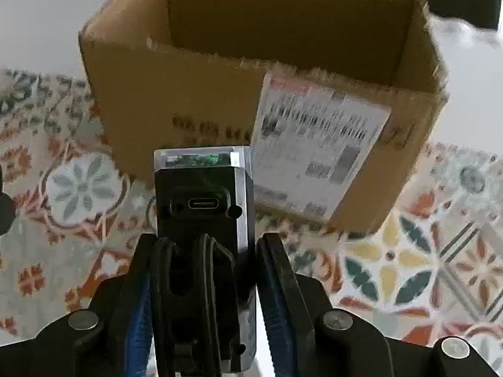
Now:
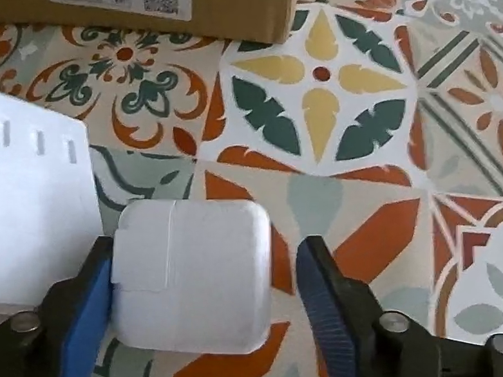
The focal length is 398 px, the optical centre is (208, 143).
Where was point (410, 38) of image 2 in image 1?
[438, 230]
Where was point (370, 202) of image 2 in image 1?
[409, 325]
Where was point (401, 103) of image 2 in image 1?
[429, 273]
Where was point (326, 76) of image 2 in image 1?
[392, 257]
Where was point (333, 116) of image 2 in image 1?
[394, 281]
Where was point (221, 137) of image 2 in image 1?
[340, 291]
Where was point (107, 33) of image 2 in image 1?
[269, 217]
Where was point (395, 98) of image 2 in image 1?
[426, 270]
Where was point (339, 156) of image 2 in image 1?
[396, 302]
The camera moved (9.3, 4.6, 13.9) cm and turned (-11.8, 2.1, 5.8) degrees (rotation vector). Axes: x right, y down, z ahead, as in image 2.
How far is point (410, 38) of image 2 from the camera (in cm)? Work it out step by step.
In image 1: (438, 230)
Lens distortion: too large to triangulate
Depth ≈ 17.8 cm
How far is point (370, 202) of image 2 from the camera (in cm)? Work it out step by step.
In image 1: (409, 325)
Lens distortion: too large to triangulate
Depth ≈ 13.9 cm
